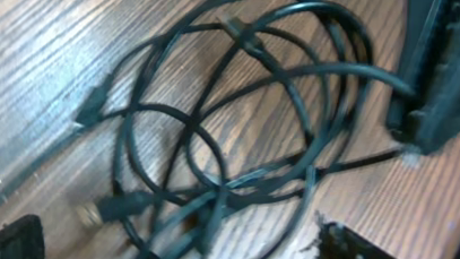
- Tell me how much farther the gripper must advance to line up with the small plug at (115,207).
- About 100 mm.
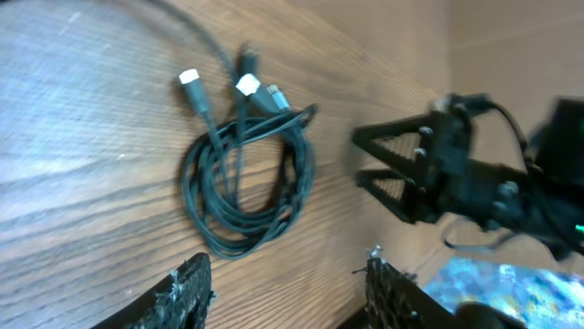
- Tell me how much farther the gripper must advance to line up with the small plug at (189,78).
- About 142 mm.
